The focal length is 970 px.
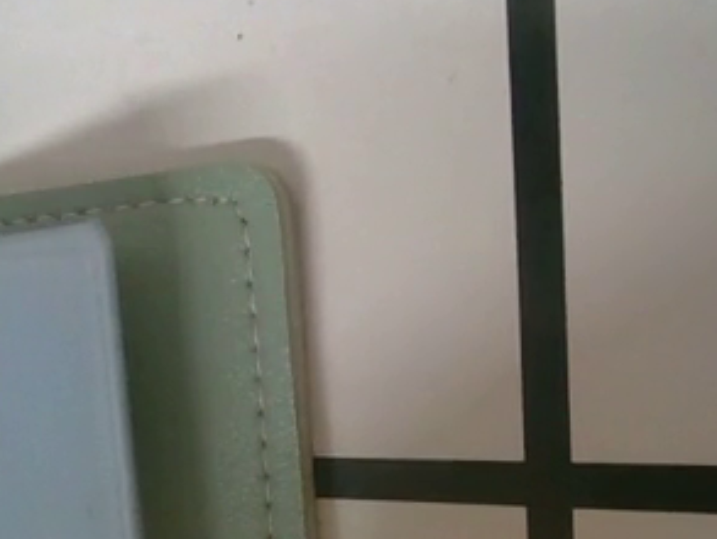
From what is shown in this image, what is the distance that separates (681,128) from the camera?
0.078 m

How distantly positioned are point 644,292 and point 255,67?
40mm

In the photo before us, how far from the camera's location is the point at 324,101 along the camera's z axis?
8.9 centimetres

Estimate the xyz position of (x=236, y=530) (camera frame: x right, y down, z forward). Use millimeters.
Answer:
(-12, 25, 90)

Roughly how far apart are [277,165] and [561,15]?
28 millimetres

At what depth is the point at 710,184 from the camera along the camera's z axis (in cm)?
7.8

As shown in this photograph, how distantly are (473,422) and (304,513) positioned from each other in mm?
18

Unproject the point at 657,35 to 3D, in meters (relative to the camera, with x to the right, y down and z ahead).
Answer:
(0.023, -0.018, 0.079)

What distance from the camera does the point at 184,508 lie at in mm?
91

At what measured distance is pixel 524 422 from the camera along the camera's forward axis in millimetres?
83

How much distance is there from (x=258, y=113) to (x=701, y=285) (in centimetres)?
4.2

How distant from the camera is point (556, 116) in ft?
0.268

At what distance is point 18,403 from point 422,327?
1.61 inches

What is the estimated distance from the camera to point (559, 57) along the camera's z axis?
0.268ft

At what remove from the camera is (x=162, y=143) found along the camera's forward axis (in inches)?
3.76

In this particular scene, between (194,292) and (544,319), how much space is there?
0.106 ft

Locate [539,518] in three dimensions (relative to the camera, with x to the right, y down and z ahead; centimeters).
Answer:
(1.6, 2.1, 8.2)

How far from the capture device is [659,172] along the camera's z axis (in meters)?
0.079
